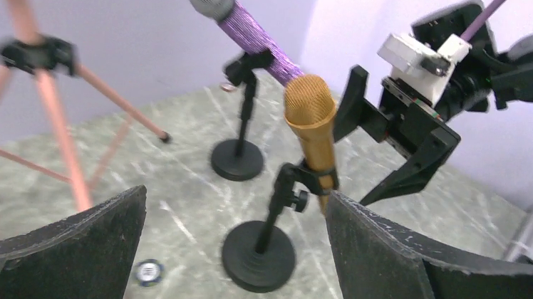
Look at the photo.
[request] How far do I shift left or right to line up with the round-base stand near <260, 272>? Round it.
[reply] Right 1 inch.
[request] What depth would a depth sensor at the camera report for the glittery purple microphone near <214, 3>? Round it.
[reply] Around 15 inches.
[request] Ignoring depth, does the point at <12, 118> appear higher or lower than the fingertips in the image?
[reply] The point at <12, 118> is higher in the image.
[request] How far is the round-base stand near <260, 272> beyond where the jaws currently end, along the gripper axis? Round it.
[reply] Around 3 inches.
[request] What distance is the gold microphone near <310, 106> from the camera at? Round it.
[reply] Around 11 inches.
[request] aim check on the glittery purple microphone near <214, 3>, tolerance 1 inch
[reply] Nope.
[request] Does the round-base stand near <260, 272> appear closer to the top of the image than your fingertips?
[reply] Nope.
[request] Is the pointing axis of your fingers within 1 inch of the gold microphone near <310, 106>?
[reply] Nope.
